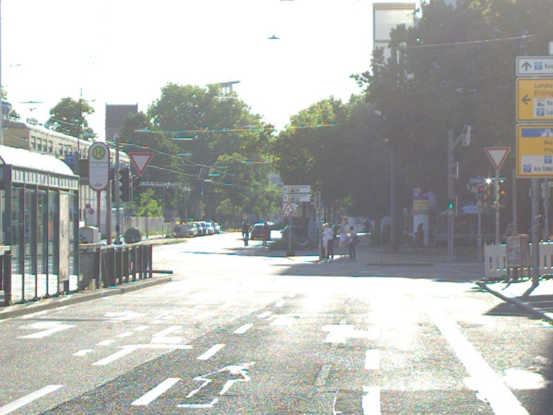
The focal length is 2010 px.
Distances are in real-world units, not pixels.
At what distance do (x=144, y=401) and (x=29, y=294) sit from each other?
1838 centimetres

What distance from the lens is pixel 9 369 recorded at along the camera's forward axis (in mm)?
21925

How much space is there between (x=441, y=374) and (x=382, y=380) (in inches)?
50.5

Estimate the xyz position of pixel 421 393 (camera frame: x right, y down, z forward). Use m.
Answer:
(1.40, 1.77, 19.27)

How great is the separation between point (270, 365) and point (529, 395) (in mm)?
4572

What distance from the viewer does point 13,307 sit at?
1409 inches

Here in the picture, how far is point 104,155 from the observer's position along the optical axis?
162ft

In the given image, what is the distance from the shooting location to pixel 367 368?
2251cm

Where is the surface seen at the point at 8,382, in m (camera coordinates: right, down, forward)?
(-2.68, 1.74, 20.07)

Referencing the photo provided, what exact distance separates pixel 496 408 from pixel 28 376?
5.80m

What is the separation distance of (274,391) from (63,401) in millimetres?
2387

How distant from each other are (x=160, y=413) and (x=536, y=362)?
27.2ft

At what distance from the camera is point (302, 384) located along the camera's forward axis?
20086 mm

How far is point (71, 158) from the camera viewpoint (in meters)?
44.4

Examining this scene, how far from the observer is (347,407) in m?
17.5

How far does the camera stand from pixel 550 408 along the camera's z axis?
17.5m

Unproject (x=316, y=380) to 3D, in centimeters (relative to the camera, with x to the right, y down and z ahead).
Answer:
(41, 176, 2056)

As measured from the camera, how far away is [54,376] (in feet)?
69.1
